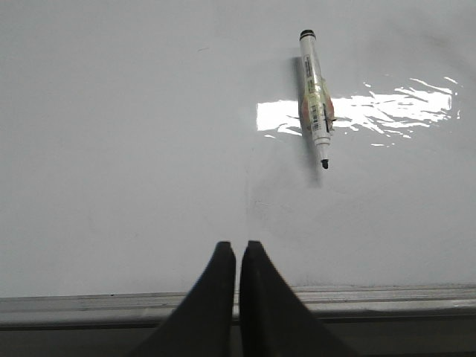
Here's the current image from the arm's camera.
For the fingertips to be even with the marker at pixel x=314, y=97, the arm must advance 22.3 cm.
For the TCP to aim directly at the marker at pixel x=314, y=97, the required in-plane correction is 7.0 cm right and 1.3 cm up.
